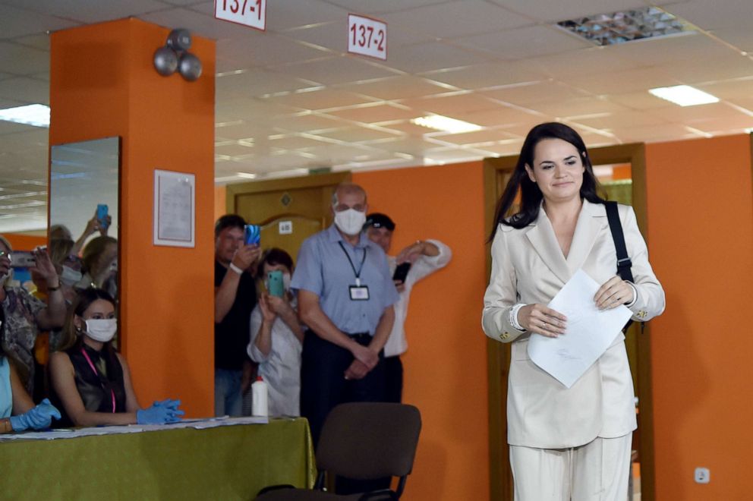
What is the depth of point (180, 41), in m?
5.89
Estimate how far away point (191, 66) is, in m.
5.93
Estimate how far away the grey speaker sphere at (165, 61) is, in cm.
578.1
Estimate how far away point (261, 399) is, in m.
4.49
